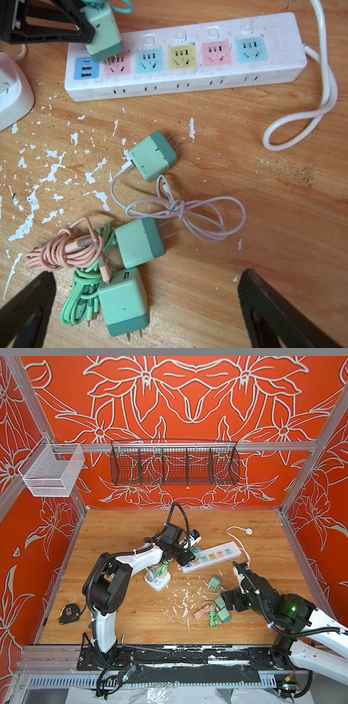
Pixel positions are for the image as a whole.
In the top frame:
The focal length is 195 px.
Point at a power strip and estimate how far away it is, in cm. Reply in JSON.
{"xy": [267, 75], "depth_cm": 24.0}
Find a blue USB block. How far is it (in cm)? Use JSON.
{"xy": [86, 67], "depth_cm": 26.3}
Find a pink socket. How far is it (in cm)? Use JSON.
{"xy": [122, 68], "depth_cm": 25.5}
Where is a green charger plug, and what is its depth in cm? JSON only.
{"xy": [106, 42], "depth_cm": 22.2}
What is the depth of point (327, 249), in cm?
20.4
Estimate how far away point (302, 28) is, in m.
0.28
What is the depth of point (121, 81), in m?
0.25
